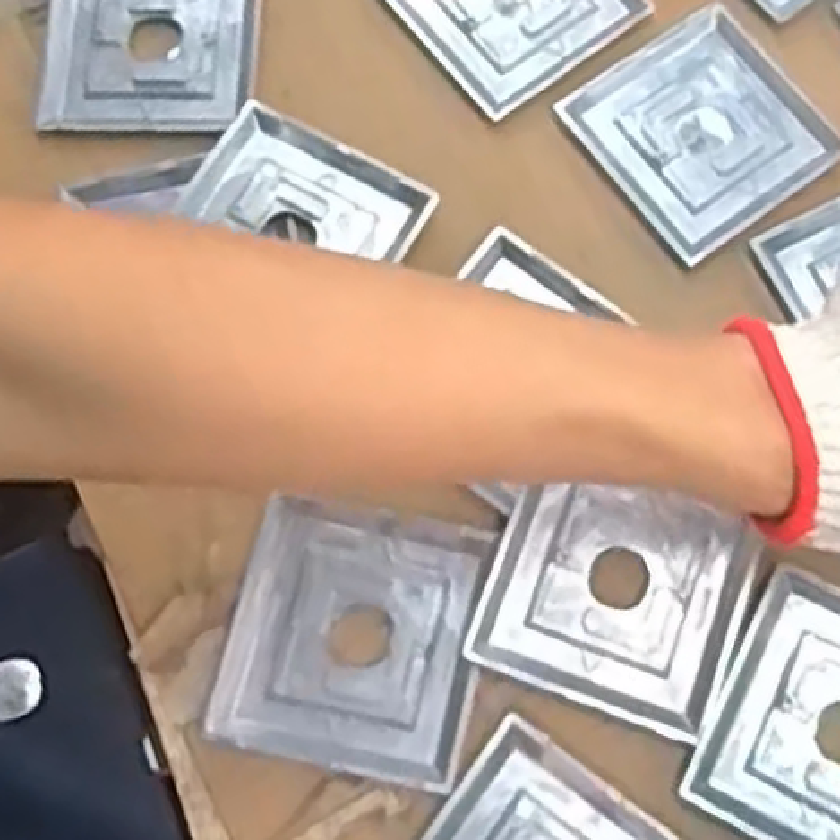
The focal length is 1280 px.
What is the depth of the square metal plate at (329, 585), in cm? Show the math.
Opposite edges: (381, 512), (325, 768)
Physical span ≈ 9.4 cm
Span in pixels = √((381 - 325)² + (768 - 512)²) = 262 px
Distance = focal length · physical span / span in pixels = 1280 · 9.4 / 262 = 45.9 cm
